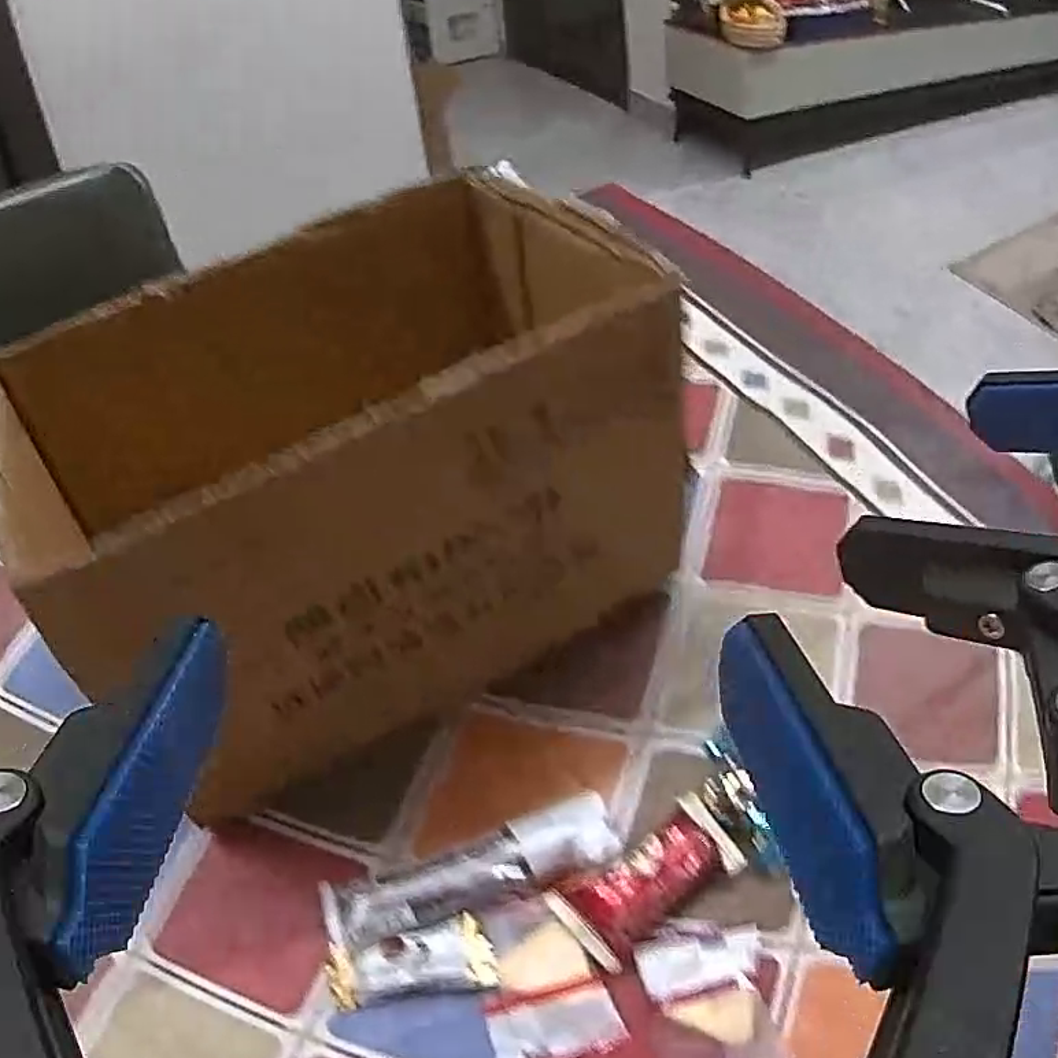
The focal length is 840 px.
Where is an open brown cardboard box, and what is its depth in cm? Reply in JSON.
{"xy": [346, 491], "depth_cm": 23.7}
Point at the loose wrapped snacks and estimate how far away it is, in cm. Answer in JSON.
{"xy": [551, 929], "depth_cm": 24.4}
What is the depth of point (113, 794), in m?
0.08
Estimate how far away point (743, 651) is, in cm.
10.6
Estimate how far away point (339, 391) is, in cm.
39.2
